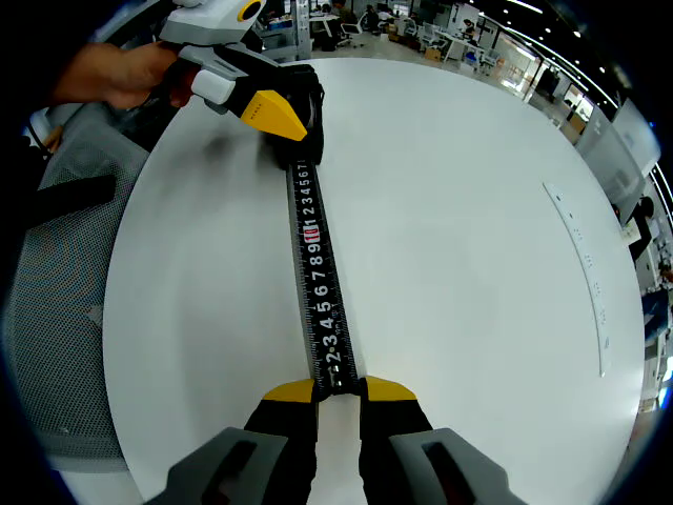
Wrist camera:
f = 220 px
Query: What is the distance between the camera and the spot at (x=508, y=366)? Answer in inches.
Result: 5.0
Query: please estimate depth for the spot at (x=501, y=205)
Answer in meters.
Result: 0.183
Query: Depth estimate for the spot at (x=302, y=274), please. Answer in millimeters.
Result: 128
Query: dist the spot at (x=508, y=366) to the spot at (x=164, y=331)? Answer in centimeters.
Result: 27.7
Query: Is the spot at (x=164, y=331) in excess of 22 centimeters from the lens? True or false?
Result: false
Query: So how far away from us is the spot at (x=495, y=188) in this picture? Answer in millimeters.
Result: 191
